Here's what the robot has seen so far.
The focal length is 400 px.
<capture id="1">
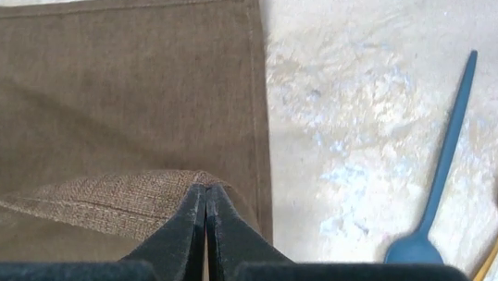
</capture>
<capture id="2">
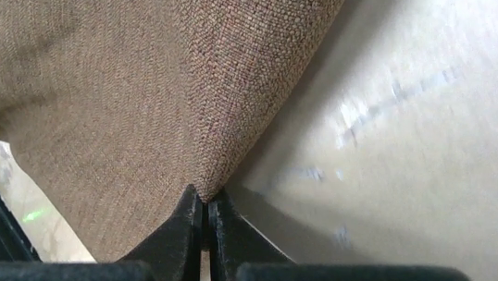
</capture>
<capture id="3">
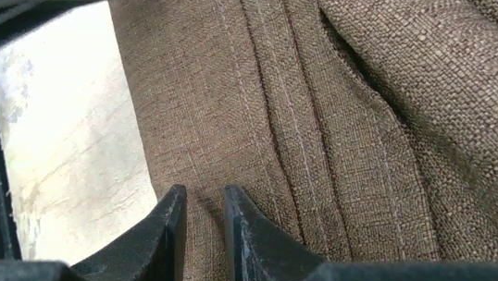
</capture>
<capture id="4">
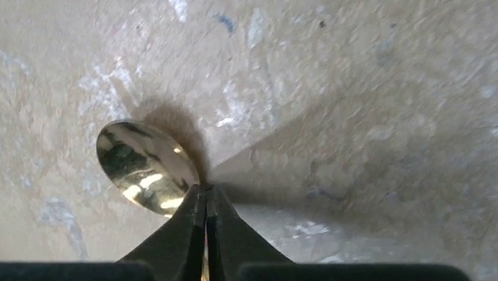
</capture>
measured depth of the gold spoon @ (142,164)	14.4 cm
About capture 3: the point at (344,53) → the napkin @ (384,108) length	2.4 cm
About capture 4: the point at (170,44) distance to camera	13.5 cm
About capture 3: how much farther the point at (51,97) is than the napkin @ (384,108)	15.5 cm
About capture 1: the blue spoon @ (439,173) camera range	29.1 cm
